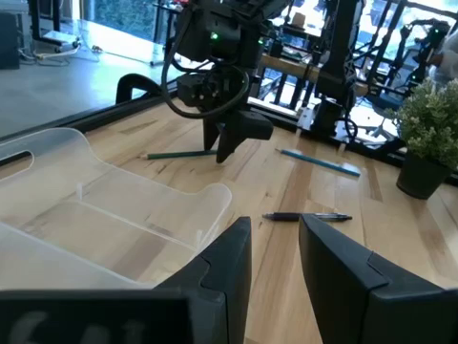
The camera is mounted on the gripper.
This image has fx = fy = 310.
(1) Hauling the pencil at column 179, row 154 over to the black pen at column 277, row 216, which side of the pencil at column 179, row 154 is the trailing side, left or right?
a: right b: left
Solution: b
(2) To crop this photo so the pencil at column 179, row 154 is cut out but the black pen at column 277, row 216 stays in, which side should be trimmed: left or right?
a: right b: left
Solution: b
